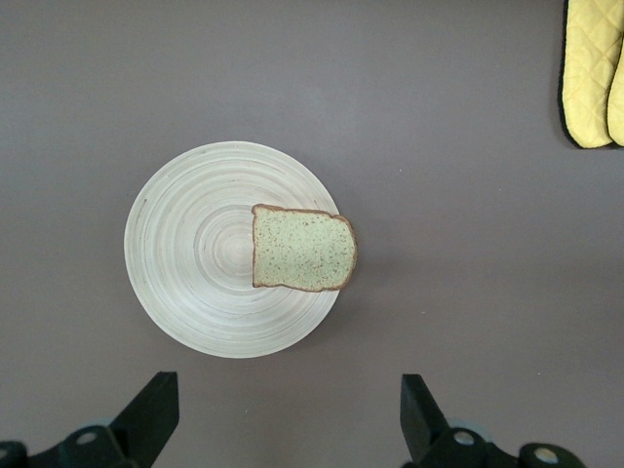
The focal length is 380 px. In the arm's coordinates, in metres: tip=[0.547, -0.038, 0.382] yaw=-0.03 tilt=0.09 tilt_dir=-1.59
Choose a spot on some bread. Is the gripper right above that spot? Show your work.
Bread: pixel (304, 248)
Spot straight below the gripper: (306, 239)
Offset right in the picture ≈ -0.003 m
Offset up in the picture ≈ -0.011 m
Picture right, in the arm's axes = (cos(yaw), sin(yaw)) = (cos(-0.03), sin(-0.03)) = (1.000, -0.030)
Picture up, in the arm's axes = (-sin(yaw), cos(yaw)) = (0.030, 1.000)
Move = offset right · picture right + offset up · picture up = -0.003 · (1.000, -0.030) + (-0.011) · (0.030, 1.000) = (-0.003, -0.011) m
New position = tip + move = (0.547, -0.038) + (-0.003, -0.011) = (0.544, -0.049) m
Distance to move = √((-0.003)² + (-0.011)²) = 0.011 m
Lined up (within 0.02 m)? 0.011 < 0.02, so yes
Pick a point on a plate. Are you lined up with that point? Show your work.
Plate: pixel (187, 241)
Spot straight below the gripper: (306, 239)
Offset right in the picture ≈ -0.169 m
Offset up in the picture ≈ -0.005 m
Picture right, in the arm's axes = (cos(yaw), sin(yaw)) = (cos(-0.03), sin(-0.03)) = (1.000, -0.030)
Picture up, in the arm's axes = (-sin(yaw), cos(yaw)) = (0.030, 1.000)
Move = offset right · picture right + offset up · picture up = -0.169 · (1.000, -0.030) + (-0.005) · (0.030, 1.000) = (-0.169, 0.000) m
New position = tip + move = (0.547, -0.038) + (-0.169, 0.000) = (0.378, -0.038) m
Distance to move = √((-0.169)² + 0.000²) = 0.169 m
Lined up (within 0.02 m)? 0.169 ≥ 0.02, so no
